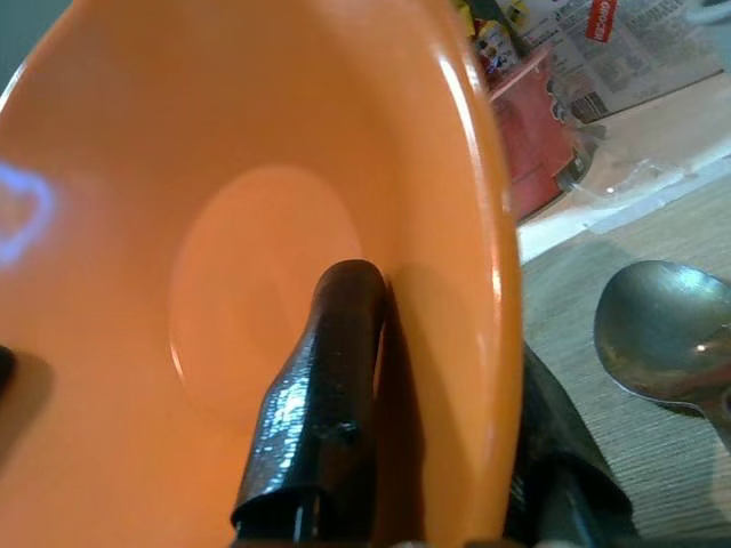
**Report the point-to-point distance between the surface at (299, 169) and the surface at (298, 362).**
0.081 metres.

**Checking: how far is the surface at (111, 442) from the surface at (666, 148)?**
0.309 metres.

**From where the camera is, is the surface at (131, 133) the more distant one compared to the surface at (299, 401)? Answer yes or no.**
Yes.

**Judging by depth only, is the surface at (666, 148) nearer to the viewer than the surface at (467, 351)? Answer yes or no.**
No.

**how far away is the surface at (298, 362) from the camera in this shot**
0.068 metres.

**Does the camera see the surface at (111, 442) at a greater distance than the surface at (299, 169)? Answer yes or no.**
Yes.

